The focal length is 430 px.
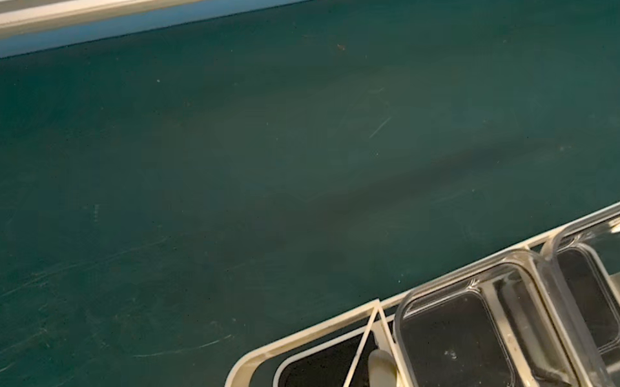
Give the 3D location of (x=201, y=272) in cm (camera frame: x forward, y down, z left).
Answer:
(31.8, 5.1, 7.0)

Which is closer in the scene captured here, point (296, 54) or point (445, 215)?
point (445, 215)

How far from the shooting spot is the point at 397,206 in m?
0.311

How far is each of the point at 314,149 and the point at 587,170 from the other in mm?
208

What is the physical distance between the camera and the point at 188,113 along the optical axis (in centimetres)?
36.2

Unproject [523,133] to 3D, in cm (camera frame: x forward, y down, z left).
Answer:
(31.4, -4.3, -16.8)

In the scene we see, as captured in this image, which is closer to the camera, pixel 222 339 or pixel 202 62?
pixel 222 339

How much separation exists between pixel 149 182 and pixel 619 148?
1.173ft

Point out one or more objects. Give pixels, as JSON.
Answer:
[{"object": "pale pink toothbrush", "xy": [381, 380]}]

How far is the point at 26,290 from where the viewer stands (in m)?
0.334

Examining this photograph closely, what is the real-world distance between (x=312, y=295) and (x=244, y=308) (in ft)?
0.150

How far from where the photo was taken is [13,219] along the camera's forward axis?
13.90 inches

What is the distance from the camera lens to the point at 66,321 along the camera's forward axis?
0.322 metres

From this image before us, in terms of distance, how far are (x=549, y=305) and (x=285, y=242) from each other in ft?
0.595

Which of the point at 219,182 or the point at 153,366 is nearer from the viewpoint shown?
the point at 153,366

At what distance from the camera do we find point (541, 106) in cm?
31.8

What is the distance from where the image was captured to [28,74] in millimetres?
394

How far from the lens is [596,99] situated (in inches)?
12.33
